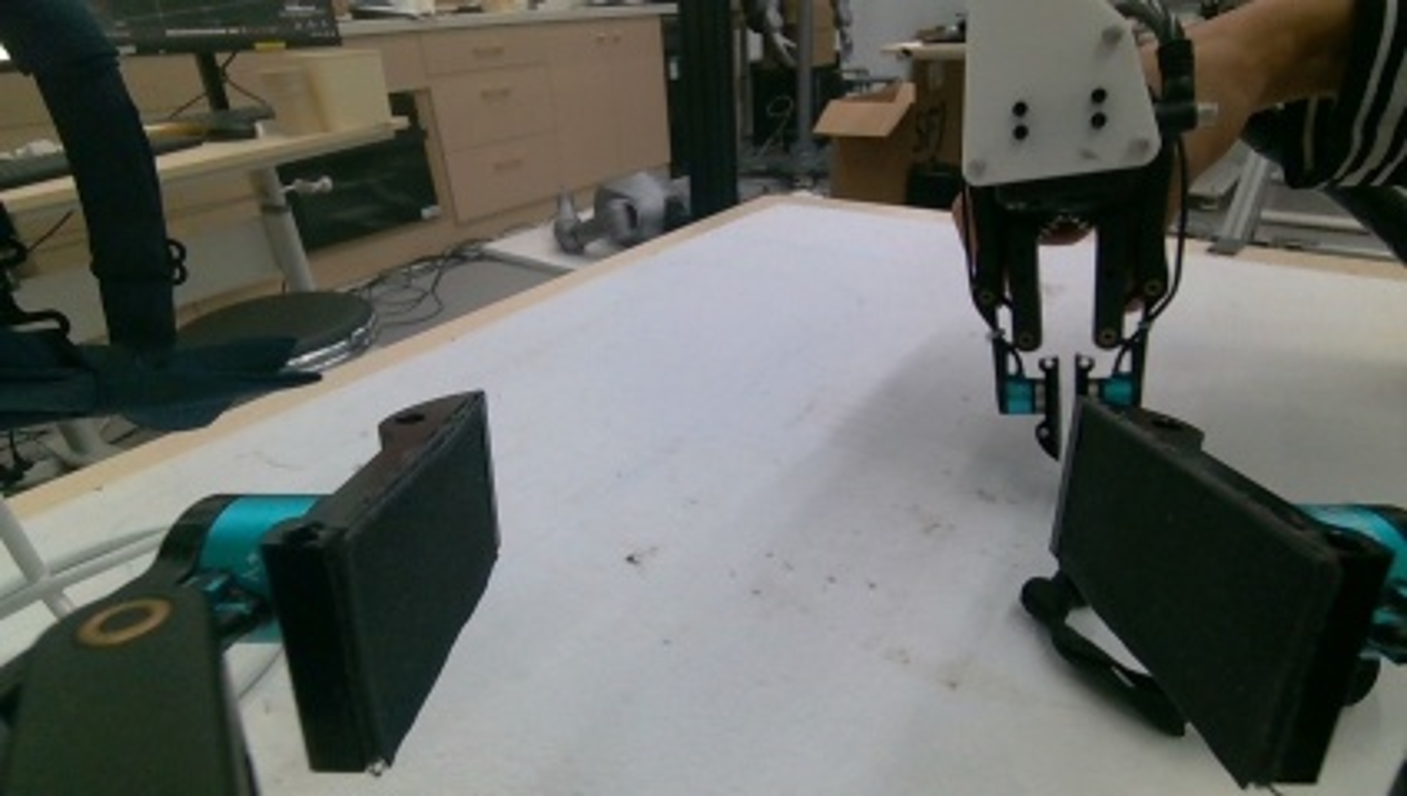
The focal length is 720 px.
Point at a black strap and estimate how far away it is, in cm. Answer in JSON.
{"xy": [1046, 592], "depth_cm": 23.6}
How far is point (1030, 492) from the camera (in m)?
0.296
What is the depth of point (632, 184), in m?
2.570
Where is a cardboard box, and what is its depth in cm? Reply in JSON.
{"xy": [867, 121], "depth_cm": 221.8}
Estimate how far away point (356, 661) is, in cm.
6.8
